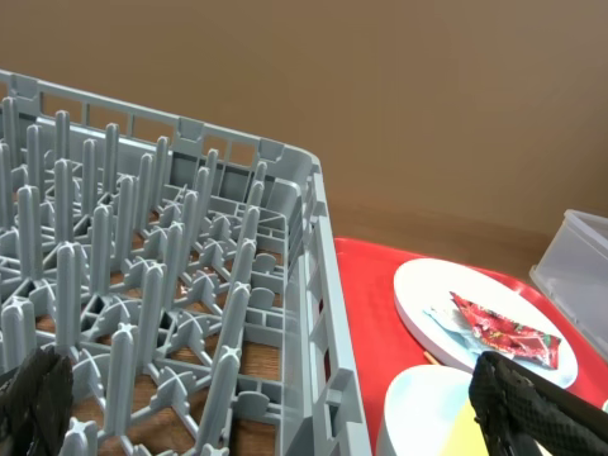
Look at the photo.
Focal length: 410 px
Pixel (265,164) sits 45 cm from the camera.
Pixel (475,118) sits 65 cm from the camera.
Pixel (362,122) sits 62 cm from the camera.
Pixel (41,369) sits 8 cm from the camera.
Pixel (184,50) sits 54 cm from the camera.
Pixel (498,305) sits 48 cm from the camera.
